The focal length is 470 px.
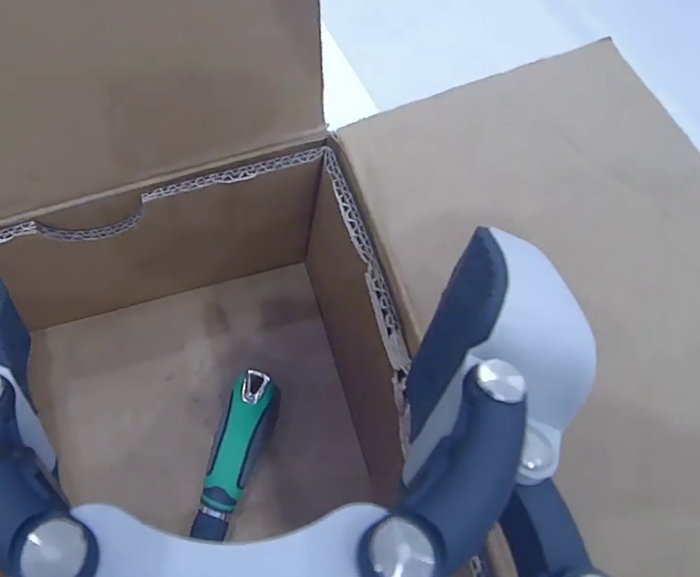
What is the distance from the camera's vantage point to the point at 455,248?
0.607 feet

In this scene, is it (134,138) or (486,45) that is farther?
(486,45)

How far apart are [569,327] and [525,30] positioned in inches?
56.17

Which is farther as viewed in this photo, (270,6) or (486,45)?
(486,45)

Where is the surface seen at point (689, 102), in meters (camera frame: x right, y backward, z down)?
(0.862, -1.256, -0.463)

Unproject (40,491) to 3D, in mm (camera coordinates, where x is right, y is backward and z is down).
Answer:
(-45, -65, 30)

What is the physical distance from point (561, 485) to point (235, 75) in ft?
0.579

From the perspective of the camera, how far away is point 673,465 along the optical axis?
0.558 feet

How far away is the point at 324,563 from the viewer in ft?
0.223

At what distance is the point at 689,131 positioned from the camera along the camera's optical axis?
1236 mm

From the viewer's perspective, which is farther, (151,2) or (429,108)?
(429,108)

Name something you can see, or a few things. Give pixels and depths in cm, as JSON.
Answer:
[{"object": "wrench", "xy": [237, 440], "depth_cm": 28.4}, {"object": "box", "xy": [33, 42], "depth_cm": 12.8}]

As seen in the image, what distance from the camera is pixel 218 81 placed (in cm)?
16.5

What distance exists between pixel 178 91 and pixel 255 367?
209 millimetres

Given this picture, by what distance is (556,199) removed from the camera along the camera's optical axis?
18.9 cm

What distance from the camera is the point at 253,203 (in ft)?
0.753

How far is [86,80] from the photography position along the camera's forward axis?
5.74 inches

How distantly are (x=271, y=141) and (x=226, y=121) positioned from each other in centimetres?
2.4
